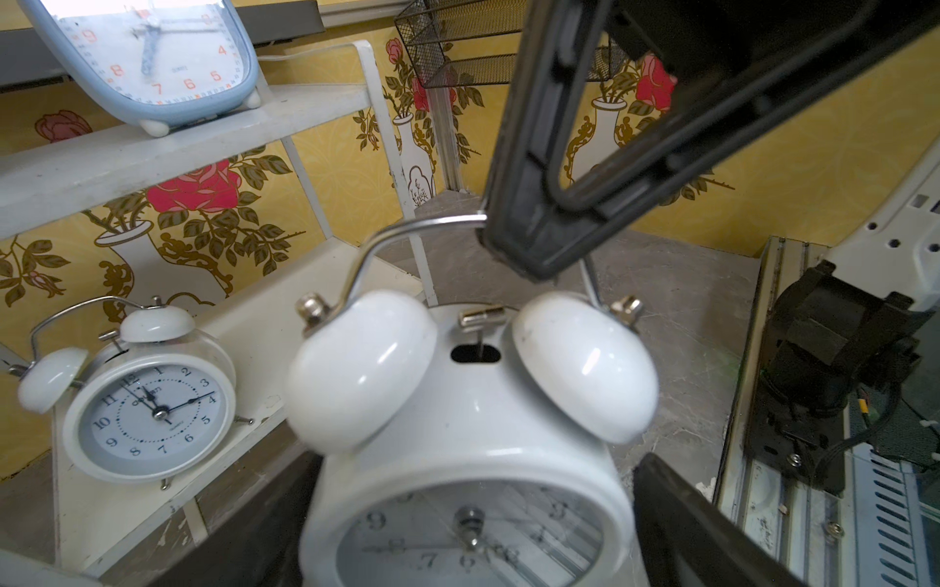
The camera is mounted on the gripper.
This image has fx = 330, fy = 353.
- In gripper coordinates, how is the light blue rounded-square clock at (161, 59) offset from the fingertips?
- 7.1 inches left, 4.4 inches up and 6.4 inches forward, relative to the hand.
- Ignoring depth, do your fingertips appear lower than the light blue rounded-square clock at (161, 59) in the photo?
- Yes.
